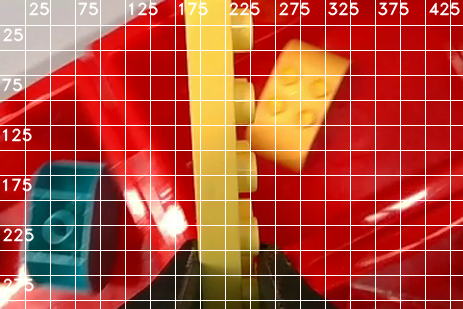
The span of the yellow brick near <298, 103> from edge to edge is 0.031 meters.
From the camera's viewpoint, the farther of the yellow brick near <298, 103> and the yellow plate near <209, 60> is the yellow brick.
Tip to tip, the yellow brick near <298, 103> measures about 0.057 meters.
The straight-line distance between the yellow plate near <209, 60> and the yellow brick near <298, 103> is 0.143 meters.
